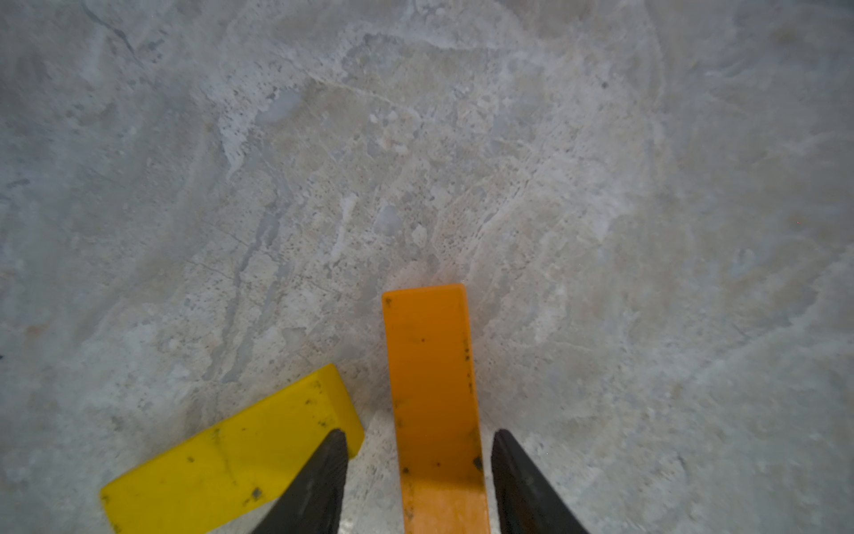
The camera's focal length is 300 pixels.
* **the yellow block at pixel x=235, y=466 separation from fingertips (cm):** 6.5
